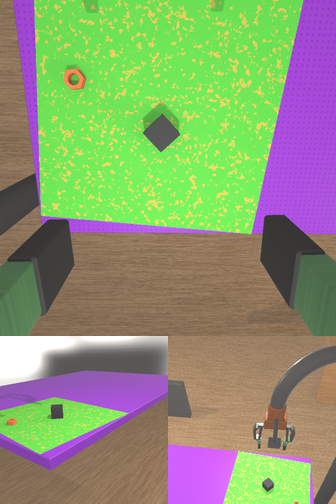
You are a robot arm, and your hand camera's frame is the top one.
Of the nut at (69,76) and pixel (243,255), which one is farther from the camera?
Pixel (243,255)
is the cube at (161,133) closer than 9 inches to the camera
Nope
Can you tell how far pixel (123,114) is from the camera?
14 inches
Could you tell me how far apart the nut at (69,76) and pixel (123,114) really are?
4 inches
camera to pixel (276,74) distance pls
14 inches
I'd like the distance from the camera to pixel (208,141).
15 inches
Depth estimate for pixel (31,134), please.
14 inches
